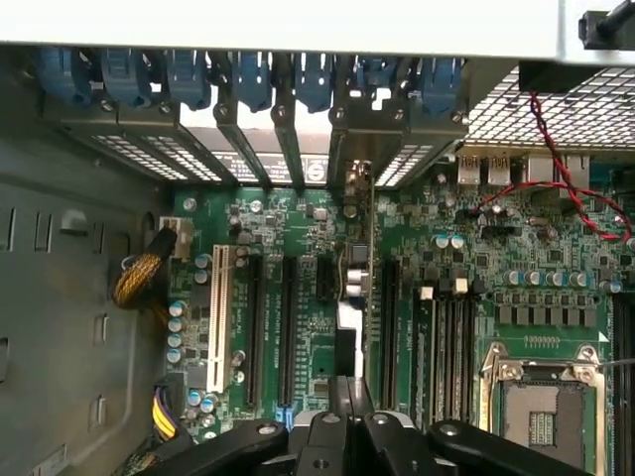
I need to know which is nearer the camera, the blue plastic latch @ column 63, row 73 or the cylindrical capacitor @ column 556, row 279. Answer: blue plastic latch
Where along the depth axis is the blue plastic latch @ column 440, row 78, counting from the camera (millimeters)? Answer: 121
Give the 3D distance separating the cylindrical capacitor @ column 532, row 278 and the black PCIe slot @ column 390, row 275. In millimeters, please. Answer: 85
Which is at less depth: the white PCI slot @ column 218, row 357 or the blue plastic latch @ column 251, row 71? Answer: blue plastic latch
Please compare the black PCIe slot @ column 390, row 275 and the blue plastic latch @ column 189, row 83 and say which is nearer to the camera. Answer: blue plastic latch
